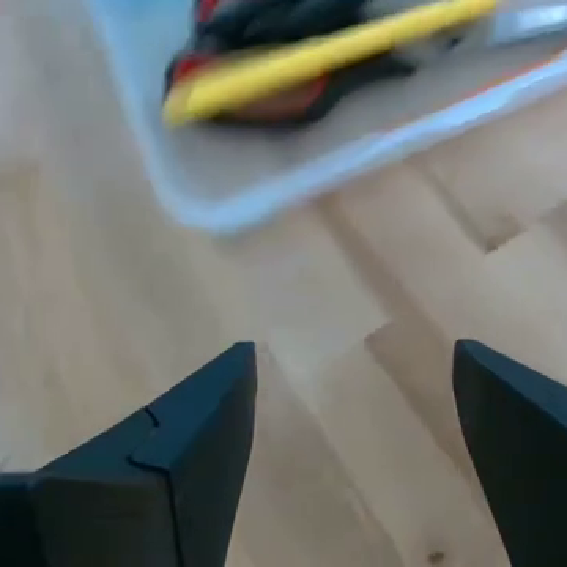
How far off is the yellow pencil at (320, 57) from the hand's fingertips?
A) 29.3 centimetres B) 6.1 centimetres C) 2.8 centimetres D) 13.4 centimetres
D)
